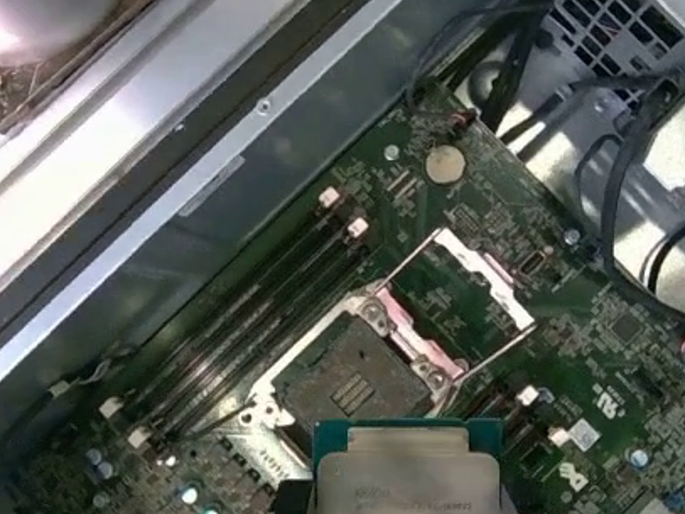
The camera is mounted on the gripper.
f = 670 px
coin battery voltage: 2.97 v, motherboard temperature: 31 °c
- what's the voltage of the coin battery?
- 2.97 v
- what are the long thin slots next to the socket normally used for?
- holding memory sticks
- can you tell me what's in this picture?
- it's a view inside a computer case, with a processor held above a green motherboard and its open socket.
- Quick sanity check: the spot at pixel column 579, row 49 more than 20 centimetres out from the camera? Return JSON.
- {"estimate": true}
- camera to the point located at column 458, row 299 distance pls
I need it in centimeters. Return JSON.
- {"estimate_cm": 33.6}
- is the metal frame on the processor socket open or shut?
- it's open.
